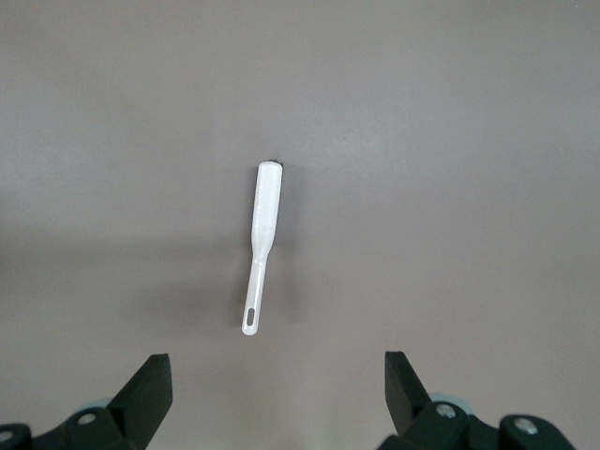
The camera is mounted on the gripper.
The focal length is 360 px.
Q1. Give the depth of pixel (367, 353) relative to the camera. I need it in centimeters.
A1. That's 66.8 centimeters.

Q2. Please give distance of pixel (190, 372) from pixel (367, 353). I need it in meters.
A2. About 0.327 meters.

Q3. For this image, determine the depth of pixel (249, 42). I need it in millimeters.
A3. Looks like 594 millimeters.

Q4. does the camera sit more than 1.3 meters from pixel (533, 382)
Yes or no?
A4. no

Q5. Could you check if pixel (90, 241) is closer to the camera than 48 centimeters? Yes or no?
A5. no

